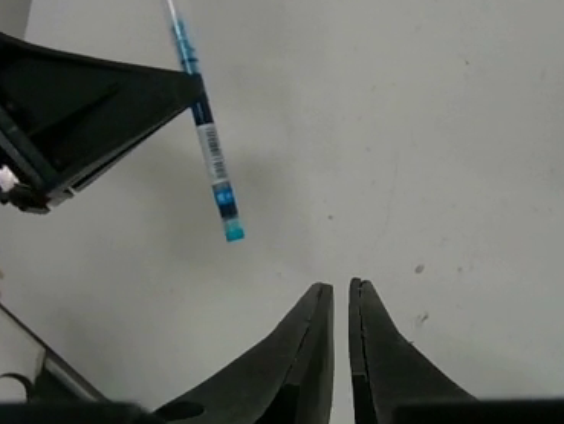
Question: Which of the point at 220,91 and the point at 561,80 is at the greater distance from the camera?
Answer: The point at 220,91 is the farther one.

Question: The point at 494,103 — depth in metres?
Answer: I'd estimate 0.303 m.

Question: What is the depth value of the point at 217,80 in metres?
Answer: I'd estimate 0.454 m.

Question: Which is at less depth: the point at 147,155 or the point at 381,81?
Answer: The point at 381,81 is the nearer one.

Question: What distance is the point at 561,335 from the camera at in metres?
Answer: It's 0.272 m away.

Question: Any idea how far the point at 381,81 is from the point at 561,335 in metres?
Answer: Close to 0.175 m.

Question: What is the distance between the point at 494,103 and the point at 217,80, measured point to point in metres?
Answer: About 0.221 m.

